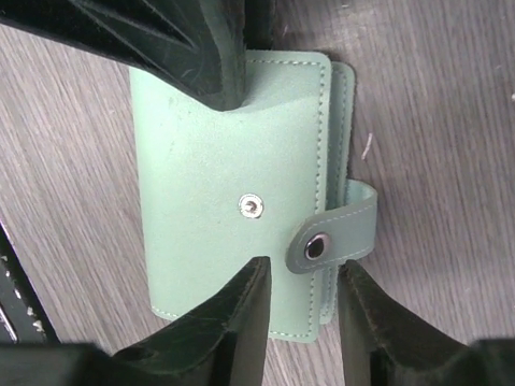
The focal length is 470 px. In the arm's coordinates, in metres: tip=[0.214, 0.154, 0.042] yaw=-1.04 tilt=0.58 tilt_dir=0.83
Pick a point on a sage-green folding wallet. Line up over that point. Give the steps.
Sage-green folding wallet: at (251, 195)
Where the gripper would land: (301, 268)
Offset right in the image ≈ -0.022 m
Offset up in the image ≈ 0.018 m
Image right, in the arm's axes = (cos(yaw), sin(yaw)) = (cos(-1.04), sin(-1.04)) = (0.506, -0.862)
Image up, in the arm's axes = (-sin(yaw), cos(yaw)) = (0.862, 0.506)
Move = offset right · image right + offset up · image up = -0.022 · (0.506, -0.862) + 0.018 · (0.862, 0.506) = (0.004, 0.028) m
Goal = tip + move = (0.214, 0.154) + (0.004, 0.028) = (0.218, 0.182) m
Length of the move = √(0.004² + 0.028²) = 0.028 m
Lined up to begin with (within 0.02 m)? 0.028 ≥ 0.02, so no
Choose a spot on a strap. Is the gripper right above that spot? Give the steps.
Strap: at (333, 239)
Where the gripper would land: (301, 268)
Offset right in the image ≈ 0.009 m
Offset up in the image ≈ 0.007 m
Image right, in the arm's axes = (cos(yaw), sin(yaw)) = (cos(-1.04), sin(-1.04)) = (0.506, -0.862)
Image up, in the arm's axes = (-sin(yaw), cos(yaw)) = (0.862, 0.506)
Move = offset right · image right + offset up · image up = 0.009 · (0.506, -0.862) + 0.007 · (0.862, 0.506) = (0.011, -0.004) m
Goal = tip + move = (0.214, 0.154) + (0.011, -0.004) = (0.225, 0.150) m
Length of the move = √(0.011² + (-0.004)²) = 0.012 m
Lined up (within 0.02 m)? 0.012 < 0.02, so yes
